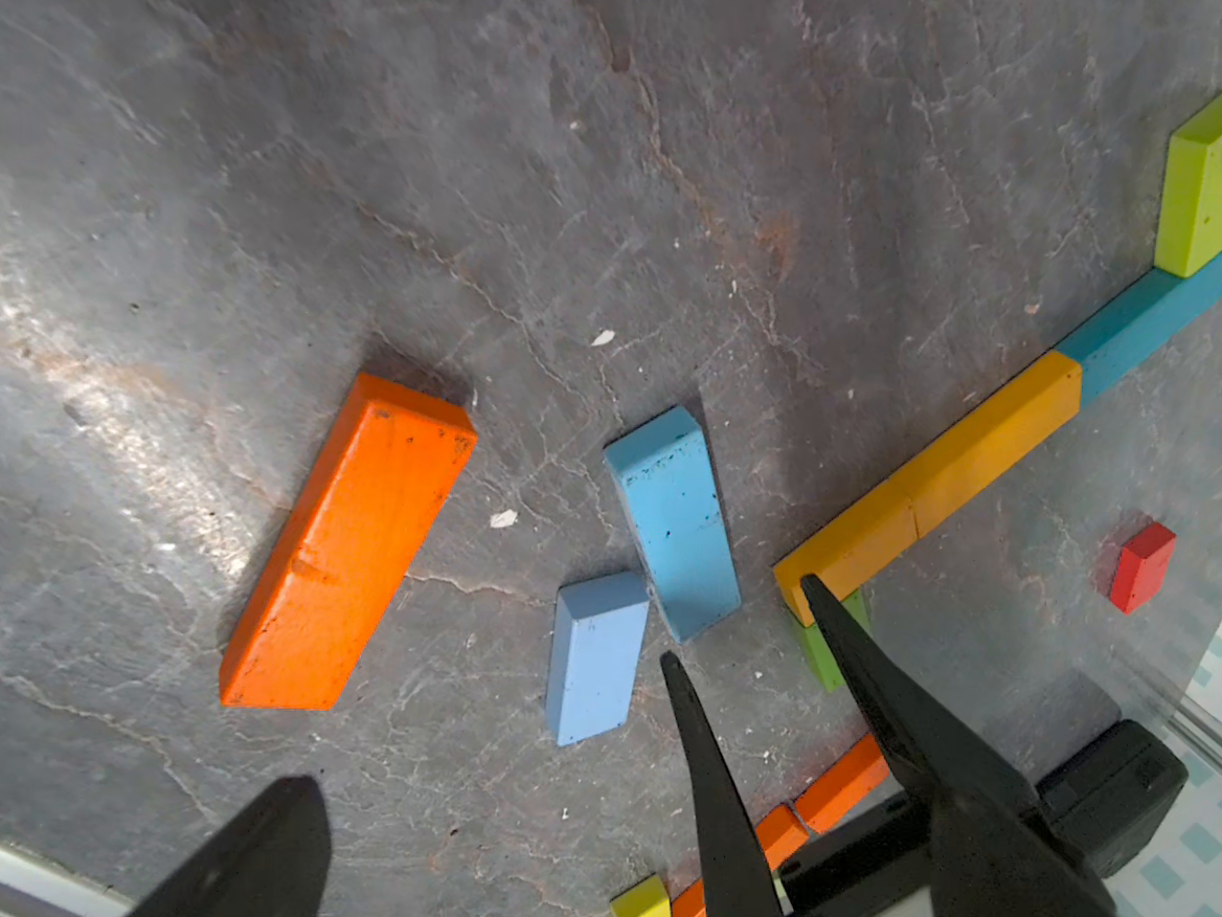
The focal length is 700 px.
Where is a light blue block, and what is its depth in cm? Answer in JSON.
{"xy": [658, 462], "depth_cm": 20.7}
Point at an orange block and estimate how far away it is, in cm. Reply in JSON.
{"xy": [400, 440], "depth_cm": 16.4}
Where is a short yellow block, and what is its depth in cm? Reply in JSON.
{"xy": [645, 902], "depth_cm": 36.6}
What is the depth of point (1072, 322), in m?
0.297
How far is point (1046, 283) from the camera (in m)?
0.274
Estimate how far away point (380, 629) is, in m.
0.209
